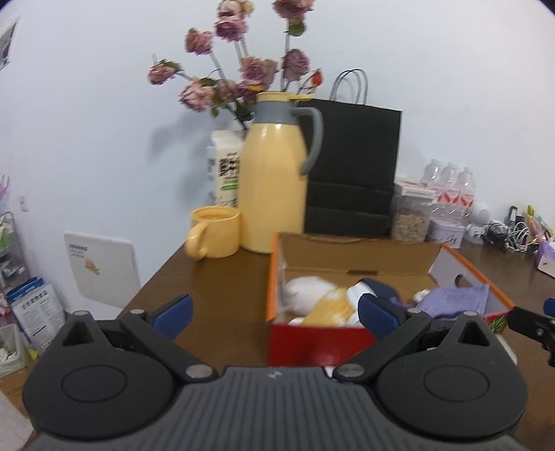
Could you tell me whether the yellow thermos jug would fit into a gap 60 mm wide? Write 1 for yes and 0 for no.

0

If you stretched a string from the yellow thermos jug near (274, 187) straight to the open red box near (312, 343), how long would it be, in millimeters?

About 310 mm apart.

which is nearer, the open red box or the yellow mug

The open red box is the nearer one.

